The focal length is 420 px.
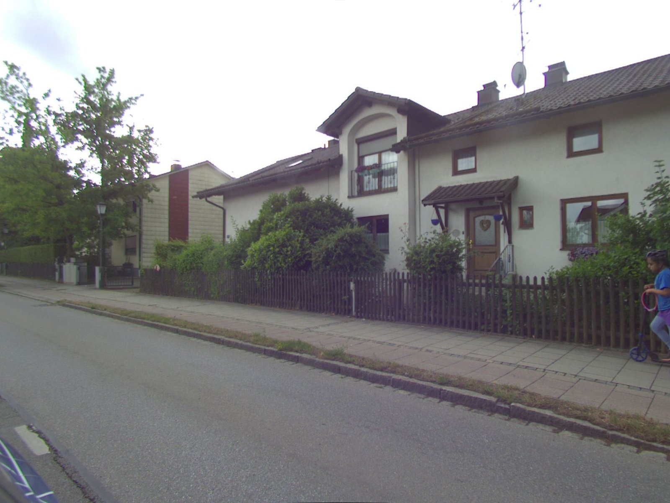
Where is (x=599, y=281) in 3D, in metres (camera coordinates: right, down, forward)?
(4.00, 0.44, 6.25)

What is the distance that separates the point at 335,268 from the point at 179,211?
2372 centimetres

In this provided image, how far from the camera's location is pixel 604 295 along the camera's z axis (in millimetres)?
6329

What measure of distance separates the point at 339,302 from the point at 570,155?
22.4 feet

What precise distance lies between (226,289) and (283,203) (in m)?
3.33

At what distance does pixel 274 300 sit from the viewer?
37.8ft

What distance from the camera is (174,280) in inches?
609

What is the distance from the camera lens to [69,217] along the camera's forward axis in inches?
958

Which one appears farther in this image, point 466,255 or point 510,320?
point 466,255

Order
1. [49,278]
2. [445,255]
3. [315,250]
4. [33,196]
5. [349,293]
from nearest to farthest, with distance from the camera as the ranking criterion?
1. [445,255]
2. [349,293]
3. [315,250]
4. [33,196]
5. [49,278]

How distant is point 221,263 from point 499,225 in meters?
8.53

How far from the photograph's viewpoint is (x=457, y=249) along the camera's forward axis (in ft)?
27.0

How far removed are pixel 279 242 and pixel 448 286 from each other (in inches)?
207

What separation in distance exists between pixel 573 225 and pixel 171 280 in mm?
13259

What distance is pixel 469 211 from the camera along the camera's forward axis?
40.7 ft

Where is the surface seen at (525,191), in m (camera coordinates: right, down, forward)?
(5.13, -1.57, 11.14)

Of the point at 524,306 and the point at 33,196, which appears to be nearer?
the point at 524,306

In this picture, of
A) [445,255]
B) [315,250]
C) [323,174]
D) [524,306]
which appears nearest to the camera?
[524,306]

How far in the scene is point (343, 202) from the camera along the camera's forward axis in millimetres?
15252

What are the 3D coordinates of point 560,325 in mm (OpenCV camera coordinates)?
(3726, 1178, 6826)

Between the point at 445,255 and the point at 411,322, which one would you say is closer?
the point at 445,255

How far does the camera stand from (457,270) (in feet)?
26.5

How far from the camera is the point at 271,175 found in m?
17.4
